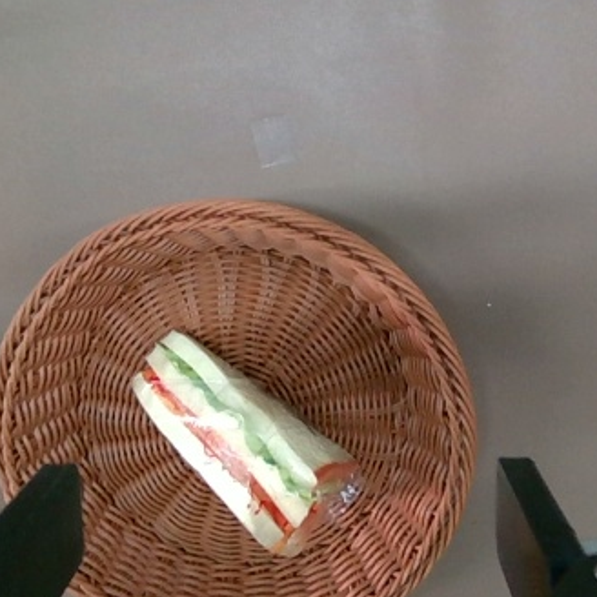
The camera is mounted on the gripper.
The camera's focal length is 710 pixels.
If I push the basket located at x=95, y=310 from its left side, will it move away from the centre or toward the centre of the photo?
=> toward the centre
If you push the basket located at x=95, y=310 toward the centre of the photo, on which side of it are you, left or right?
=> left
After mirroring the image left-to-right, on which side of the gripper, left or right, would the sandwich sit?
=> right
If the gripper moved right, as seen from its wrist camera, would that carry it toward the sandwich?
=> no
